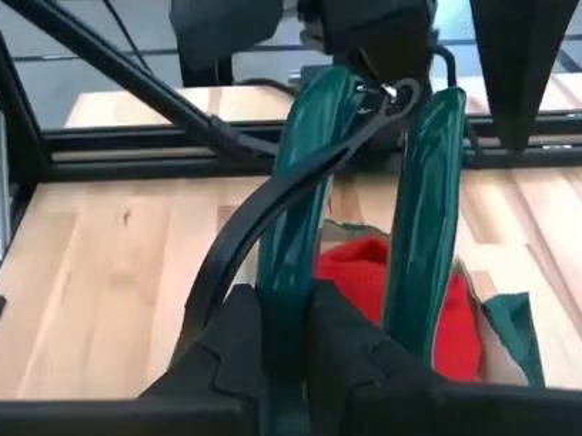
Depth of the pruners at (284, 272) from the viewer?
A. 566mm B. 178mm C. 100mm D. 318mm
C.
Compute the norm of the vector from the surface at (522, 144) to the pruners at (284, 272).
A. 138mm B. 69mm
A.
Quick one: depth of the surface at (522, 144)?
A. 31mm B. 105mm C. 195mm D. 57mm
C.
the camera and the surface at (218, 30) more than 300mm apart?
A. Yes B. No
B.
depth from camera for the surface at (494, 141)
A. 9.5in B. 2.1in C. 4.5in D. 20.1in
D.
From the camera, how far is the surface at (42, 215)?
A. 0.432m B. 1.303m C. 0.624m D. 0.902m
A.
